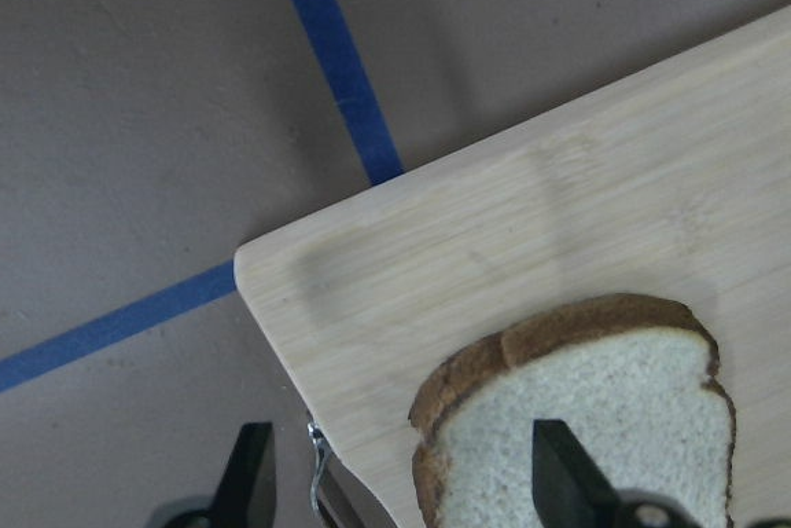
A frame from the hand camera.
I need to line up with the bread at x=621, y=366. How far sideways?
65 mm to the right
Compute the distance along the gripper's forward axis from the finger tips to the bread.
25 mm
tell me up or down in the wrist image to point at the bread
up
